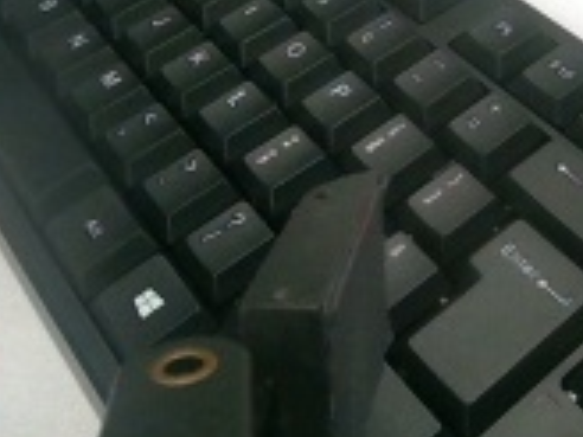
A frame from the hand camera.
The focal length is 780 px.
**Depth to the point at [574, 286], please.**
Approximately 13.4cm.

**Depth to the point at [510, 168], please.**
Approximately 15.4cm.

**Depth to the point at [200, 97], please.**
Approximately 18.8cm.

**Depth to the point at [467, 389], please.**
Approximately 12.9cm.

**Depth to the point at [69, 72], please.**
Approximately 20.1cm.

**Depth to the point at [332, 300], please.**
Approximately 7.4cm.

